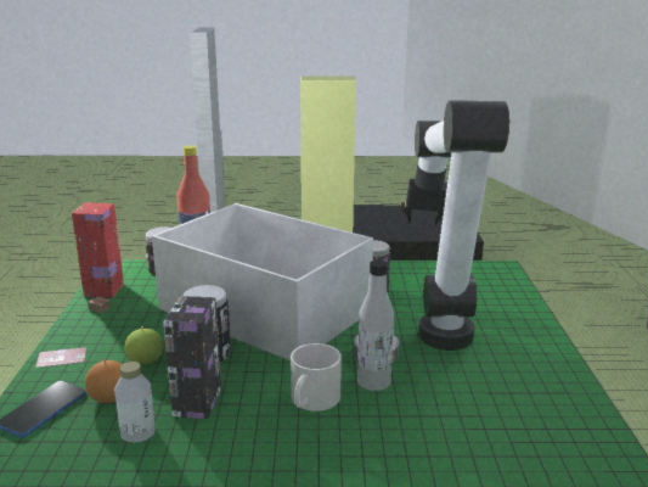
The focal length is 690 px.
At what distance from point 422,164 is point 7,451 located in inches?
40.60

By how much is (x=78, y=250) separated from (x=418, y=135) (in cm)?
79.5

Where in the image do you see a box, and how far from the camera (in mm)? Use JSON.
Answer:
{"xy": [192, 356], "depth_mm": 1083}

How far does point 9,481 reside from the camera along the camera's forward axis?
0.987 metres

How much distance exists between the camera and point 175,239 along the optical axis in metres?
1.477

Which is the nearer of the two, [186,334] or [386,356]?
[186,334]

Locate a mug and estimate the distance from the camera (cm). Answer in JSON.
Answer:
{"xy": [315, 382], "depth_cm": 112.9}

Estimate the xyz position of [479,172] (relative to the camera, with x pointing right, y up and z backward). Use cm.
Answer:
(25.9, 11.8, -114.4)

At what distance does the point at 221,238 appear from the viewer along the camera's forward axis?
5.249ft

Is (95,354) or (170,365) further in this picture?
(95,354)

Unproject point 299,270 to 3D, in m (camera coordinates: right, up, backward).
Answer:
(-0.055, -0.062, -1.562)

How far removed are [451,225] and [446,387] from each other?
0.941 feet

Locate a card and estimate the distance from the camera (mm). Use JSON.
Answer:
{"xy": [61, 357], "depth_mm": 1301}

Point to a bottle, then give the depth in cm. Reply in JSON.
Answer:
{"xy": [134, 404], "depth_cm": 104.5}

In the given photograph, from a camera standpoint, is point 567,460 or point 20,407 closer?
point 567,460

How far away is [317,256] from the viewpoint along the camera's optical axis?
1516 millimetres

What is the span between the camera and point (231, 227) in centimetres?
162.0

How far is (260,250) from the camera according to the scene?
1614 mm

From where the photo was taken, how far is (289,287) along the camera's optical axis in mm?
1238

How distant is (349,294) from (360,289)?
1.65 inches

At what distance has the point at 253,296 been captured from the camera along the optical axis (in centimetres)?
130.1
